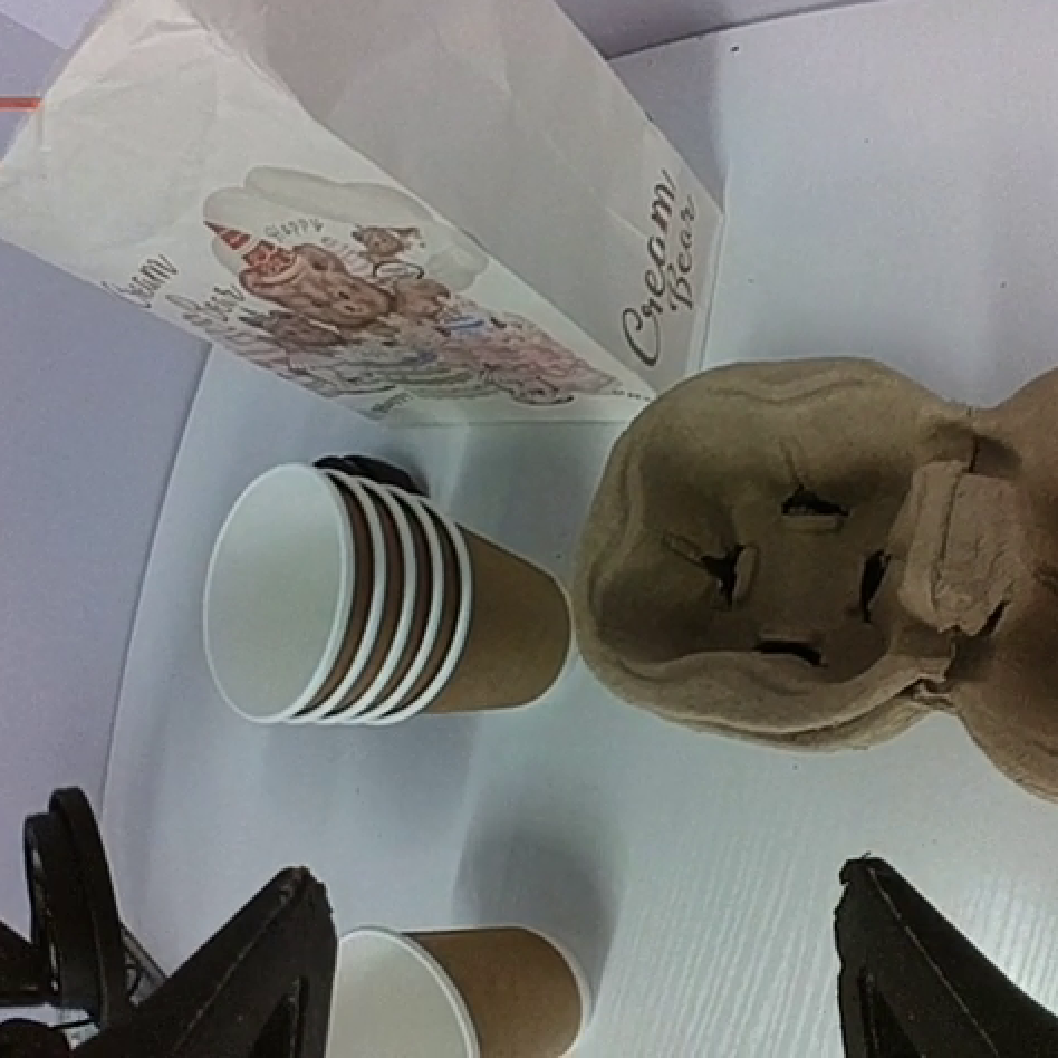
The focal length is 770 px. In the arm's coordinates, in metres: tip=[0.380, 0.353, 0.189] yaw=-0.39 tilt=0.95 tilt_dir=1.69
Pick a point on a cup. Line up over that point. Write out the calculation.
Cup: pixel (282, 556)
Spot straight below the gripper: (889, 812)
Gap right in the picture ~ -0.159 m
Gap up in the picture ~ 0.090 m
Picture right, in the arm's axes = (cos(yaw), sin(yaw)) = (cos(-0.39), sin(-0.39)) = (0.925, -0.380)
Picture up, in the arm's axes = (-sin(yaw), cos(yaw)) = (0.380, 0.925)
Move = gap right * picture right + gap up * picture up = -0.159 * (0.925, -0.380) + 0.090 * (0.380, 0.925) = (-0.113, 0.144) m
Goal = tip + move = (0.380, 0.353) + (-0.113, 0.144) = (0.267, 0.497) m
Distance to move = sqrt((-0.113)**2 + 0.144**2) = 0.183 m
Lined up to begin with (within 0.02 m)? 0.183 >= 0.02, so no
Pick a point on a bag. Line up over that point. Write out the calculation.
Bag: pixel (402, 197)
Spot straight below the gripper: (889, 812)
Gap right in the picture ~ -0.071 m
Gap up in the picture ~ 0.173 m
Picture right, in the arm's axes = (cos(yaw), sin(yaw)) = (cos(-0.39), sin(-0.39)) = (0.925, -0.380)
Picture up, in the arm's axes = (-sin(yaw), cos(yaw)) = (0.380, 0.925)
Move = gap right * picture right + gap up * picture up = -0.071 * (0.925, -0.380) + 0.173 * (0.380, 0.925) = (0.000, 0.187) m
Goal = tip + move = (0.380, 0.353) + (0.000, 0.187) = (0.380, 0.540) m
Distance to move = sqrt(0.000**2 + 0.187**2) = 0.187 m
Lined up to begin with (within 0.02 m)? 0.187 >= 0.02, so no
